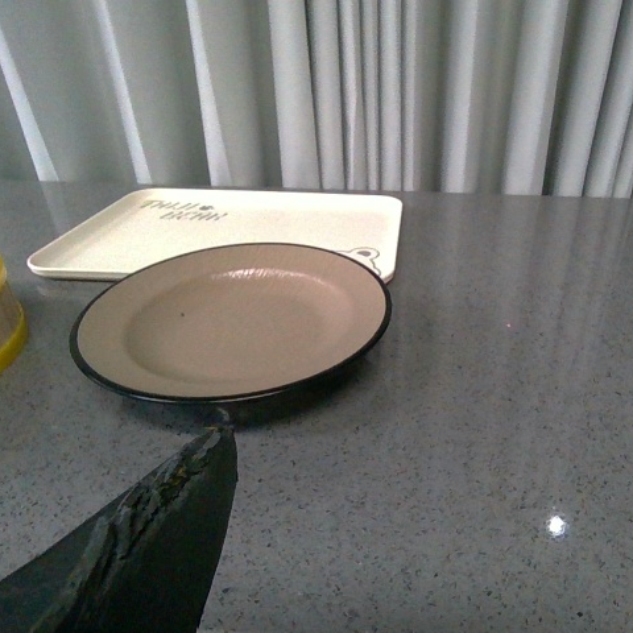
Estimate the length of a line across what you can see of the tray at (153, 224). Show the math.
Actual size ≈ 38.6 cm
Opposite edges: (65, 234), (397, 234)
Size in the image = 397 - 65 = 332 px
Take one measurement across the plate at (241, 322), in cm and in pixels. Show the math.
Actual size ≈ 22.0 cm
Opposite edges: (70, 348), (389, 299)
Size in the image = √((389 - 70)² + (348 - 299)²) = 323 px
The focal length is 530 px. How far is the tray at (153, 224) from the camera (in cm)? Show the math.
Depth = focal length · actual size / size in the image = 530 · 38.6 / 332 = 61.6 cm
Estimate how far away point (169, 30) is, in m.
0.733
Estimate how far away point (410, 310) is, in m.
0.489
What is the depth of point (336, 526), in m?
0.280
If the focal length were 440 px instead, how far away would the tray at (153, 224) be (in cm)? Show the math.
Depth = focal length · actual size / size in the image = 440 · 38.6 / 332 = 51.2 cm
